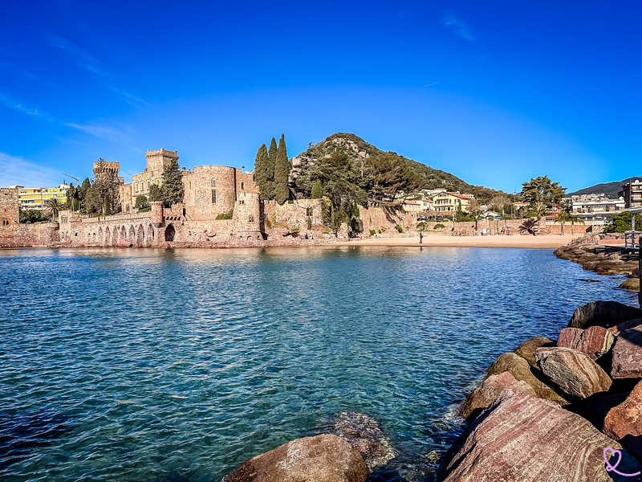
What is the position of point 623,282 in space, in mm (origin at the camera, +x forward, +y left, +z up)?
(21641, -15612, -2130)

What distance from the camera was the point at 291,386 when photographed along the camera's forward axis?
9.73 m

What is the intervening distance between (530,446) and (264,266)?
3335 cm

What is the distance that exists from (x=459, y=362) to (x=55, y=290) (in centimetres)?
2506

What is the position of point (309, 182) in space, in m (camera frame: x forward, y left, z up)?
(70.75, 1.96, 9.80)

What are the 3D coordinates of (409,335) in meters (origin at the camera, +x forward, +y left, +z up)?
(13.83, -2.92, -3.11)

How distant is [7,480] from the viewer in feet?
20.2

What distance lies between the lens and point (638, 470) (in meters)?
4.96

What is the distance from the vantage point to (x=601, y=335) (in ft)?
29.9

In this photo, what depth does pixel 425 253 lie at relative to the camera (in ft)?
161

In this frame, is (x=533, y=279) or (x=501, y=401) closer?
(x=501, y=401)

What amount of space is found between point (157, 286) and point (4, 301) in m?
7.85

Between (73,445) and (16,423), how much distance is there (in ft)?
5.73

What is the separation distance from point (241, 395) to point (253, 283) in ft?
58.3

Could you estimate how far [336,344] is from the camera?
13031mm

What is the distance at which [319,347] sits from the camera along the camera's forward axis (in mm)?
12742

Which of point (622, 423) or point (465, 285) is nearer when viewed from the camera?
point (622, 423)

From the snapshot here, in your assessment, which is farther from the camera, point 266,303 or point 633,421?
point 266,303

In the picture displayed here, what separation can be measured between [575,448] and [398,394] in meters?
4.34

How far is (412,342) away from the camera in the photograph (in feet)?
42.5

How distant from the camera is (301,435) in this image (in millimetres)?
7340

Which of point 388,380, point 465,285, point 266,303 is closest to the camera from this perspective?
point 388,380

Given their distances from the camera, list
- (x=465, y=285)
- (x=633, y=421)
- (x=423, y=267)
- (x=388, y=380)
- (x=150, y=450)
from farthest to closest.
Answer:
(x=423, y=267) > (x=465, y=285) > (x=388, y=380) > (x=150, y=450) > (x=633, y=421)
